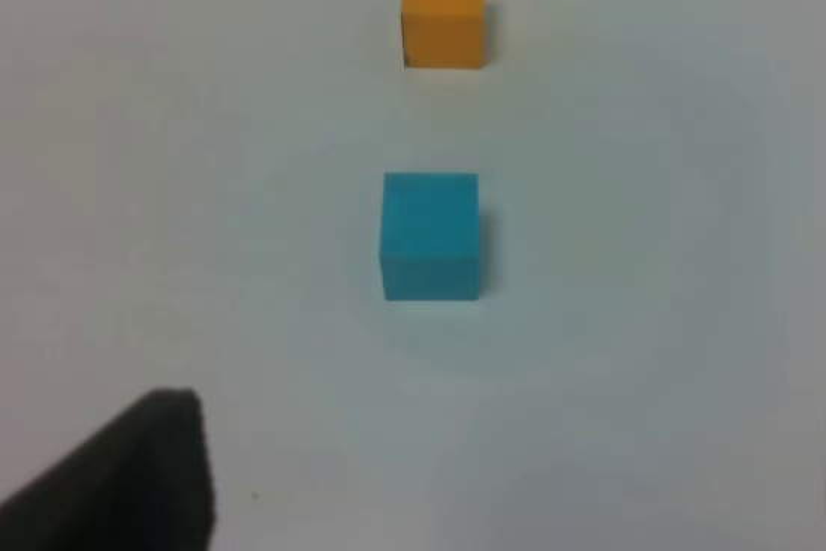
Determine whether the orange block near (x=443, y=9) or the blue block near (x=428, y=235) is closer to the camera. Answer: The blue block
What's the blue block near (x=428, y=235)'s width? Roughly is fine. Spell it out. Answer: Four centimetres
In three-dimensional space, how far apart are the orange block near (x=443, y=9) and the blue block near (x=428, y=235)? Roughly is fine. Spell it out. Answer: Thirteen centimetres
